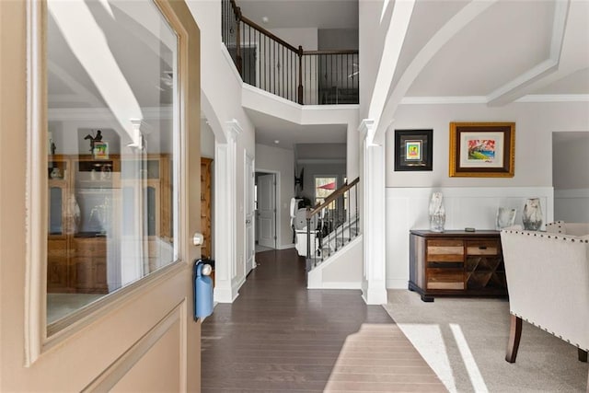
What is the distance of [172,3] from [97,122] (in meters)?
0.60

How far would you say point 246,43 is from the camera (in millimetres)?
6594

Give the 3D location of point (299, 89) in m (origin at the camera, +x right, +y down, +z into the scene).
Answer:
(0.09, -1.93, 5.52)

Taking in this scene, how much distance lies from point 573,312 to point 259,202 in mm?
6713

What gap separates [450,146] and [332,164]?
605 cm

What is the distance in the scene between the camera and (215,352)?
2361mm

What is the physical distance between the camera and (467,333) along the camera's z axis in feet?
8.79

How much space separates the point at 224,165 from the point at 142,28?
2.55m

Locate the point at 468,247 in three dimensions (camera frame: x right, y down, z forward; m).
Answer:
(2.03, 0.59, 3.55)

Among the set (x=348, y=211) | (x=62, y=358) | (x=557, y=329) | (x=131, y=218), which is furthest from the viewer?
(x=348, y=211)

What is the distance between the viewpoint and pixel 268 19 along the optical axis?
6.30 meters

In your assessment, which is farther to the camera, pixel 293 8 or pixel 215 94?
pixel 293 8

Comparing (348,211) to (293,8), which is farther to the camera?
(293,8)

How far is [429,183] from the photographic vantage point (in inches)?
162

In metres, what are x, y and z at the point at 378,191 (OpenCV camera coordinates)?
(0.98, -0.05, 3.56)

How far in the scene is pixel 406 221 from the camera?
411cm

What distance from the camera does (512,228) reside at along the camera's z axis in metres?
2.34

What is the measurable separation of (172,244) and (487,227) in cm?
416

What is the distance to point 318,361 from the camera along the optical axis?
88.0 inches

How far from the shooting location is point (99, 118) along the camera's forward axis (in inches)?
51.8

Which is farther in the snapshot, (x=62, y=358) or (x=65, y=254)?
(x=65, y=254)

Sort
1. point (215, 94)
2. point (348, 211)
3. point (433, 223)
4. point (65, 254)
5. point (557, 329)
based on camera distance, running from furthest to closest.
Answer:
point (348, 211) → point (433, 223) → point (215, 94) → point (557, 329) → point (65, 254)

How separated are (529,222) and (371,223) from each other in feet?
6.25
